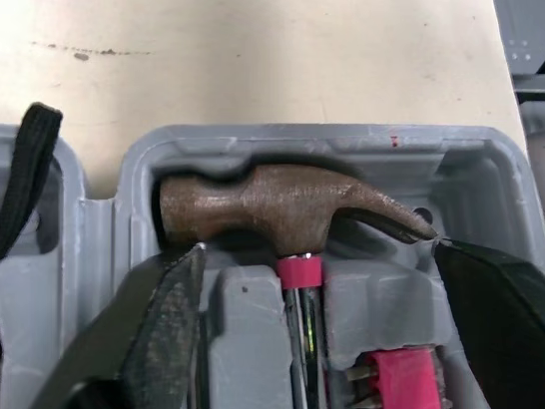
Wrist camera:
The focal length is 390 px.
1. Find the depth of the spot at pixel [70, 230]. Answer in m.
0.094 m
2. I need to know: is the spot at pixel [312, 93] nearer the camera than the spot at pixel [0, 155] is?
no
3. Please tell me the depth of the spot at pixel [157, 266] as seen from the camera. Answer in m.
0.085 m
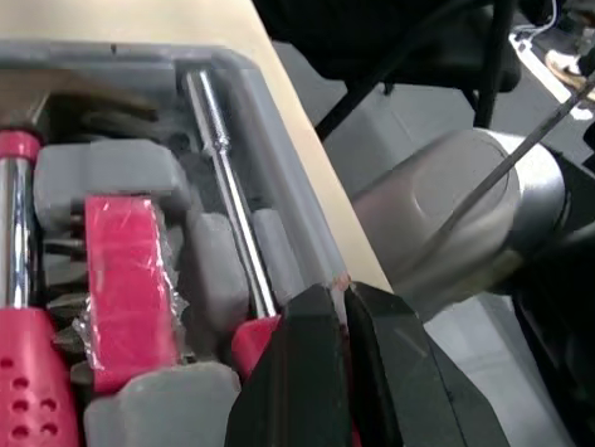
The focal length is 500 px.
4. Find the depth of the spot at pixel [96, 136]. Answer in m.
0.143 m
5. I need to know: is the spot at pixel [239, 334] nearer the camera than the spot at pixel [198, 186] is?
yes
6. Please tell me the depth of the spot at pixel [403, 263] as seen from the camera. Answer in m.
0.285 m
